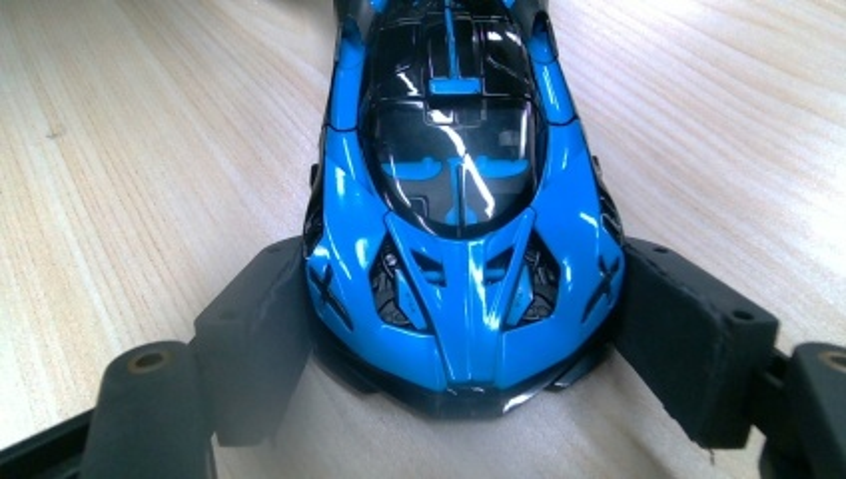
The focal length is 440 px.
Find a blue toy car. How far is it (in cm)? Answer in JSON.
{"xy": [461, 234], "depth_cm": 8.1}
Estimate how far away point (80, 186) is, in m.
0.128
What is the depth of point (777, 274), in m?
0.111
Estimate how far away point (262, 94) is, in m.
0.146
